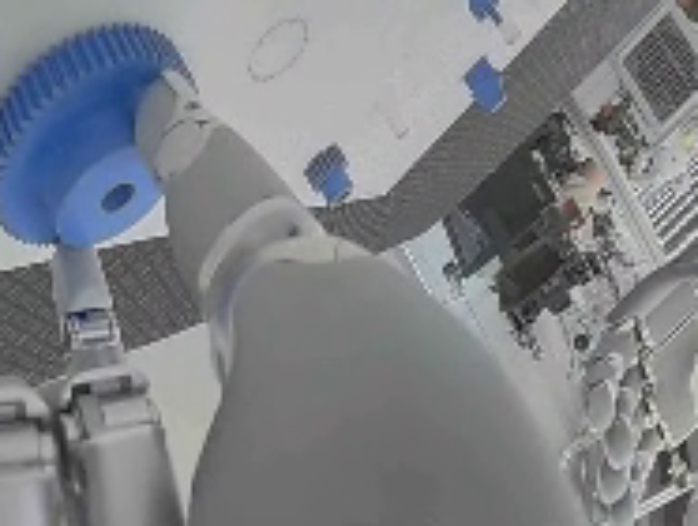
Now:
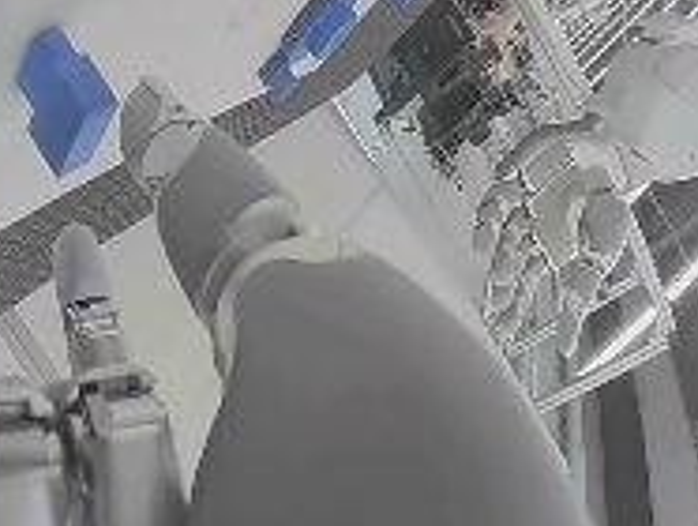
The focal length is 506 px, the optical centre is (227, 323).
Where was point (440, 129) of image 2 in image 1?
[518, 294]
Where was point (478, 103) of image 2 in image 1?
[559, 269]
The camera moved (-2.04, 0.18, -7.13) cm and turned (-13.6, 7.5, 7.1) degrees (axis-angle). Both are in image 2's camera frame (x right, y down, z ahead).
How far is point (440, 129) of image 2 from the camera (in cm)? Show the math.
Match in image 1: (518, 294)
Lens distortion: too large to triangulate
Depth ≈ 177.6 cm
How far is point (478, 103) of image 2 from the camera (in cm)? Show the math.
Match in image 1: (559, 269)
Lens distortion: too large to triangulate
Depth ≈ 164.9 cm
